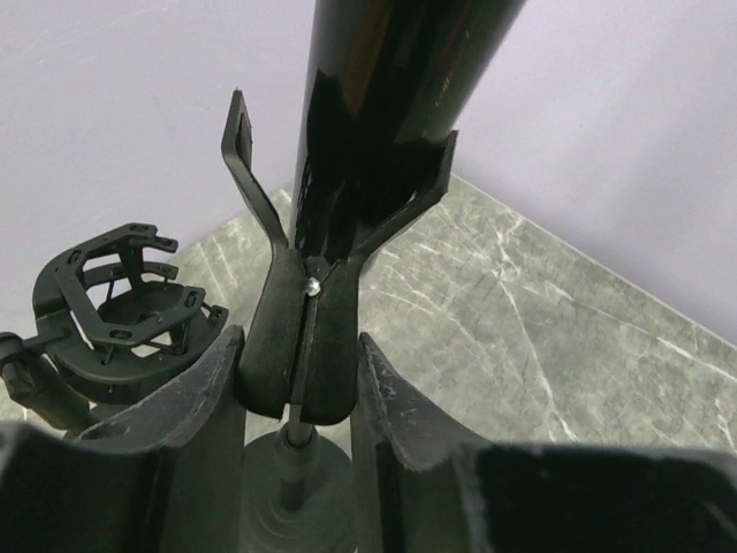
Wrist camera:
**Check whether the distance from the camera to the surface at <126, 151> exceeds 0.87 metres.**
no

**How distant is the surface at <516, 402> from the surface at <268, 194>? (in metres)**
0.338

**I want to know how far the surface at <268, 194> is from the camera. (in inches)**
22.1

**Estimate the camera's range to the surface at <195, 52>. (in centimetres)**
39.3

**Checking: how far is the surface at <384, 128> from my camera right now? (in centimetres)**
8.8

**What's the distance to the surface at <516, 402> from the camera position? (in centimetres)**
43.2

